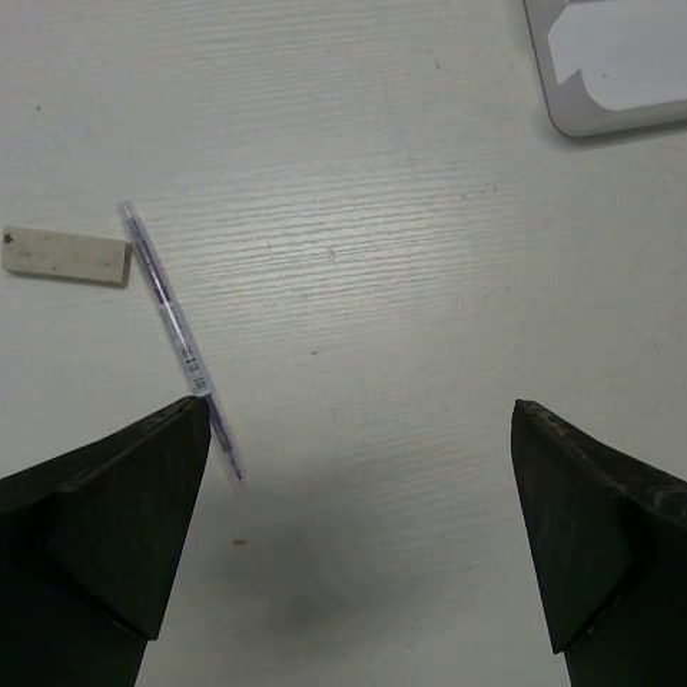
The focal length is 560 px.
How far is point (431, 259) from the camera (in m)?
0.300
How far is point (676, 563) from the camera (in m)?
0.066
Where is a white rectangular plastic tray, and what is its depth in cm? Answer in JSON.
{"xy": [624, 63], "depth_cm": 32.1}
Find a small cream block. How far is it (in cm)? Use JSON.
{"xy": [30, 251], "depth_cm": 25.6}
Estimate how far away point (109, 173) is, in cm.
27.3
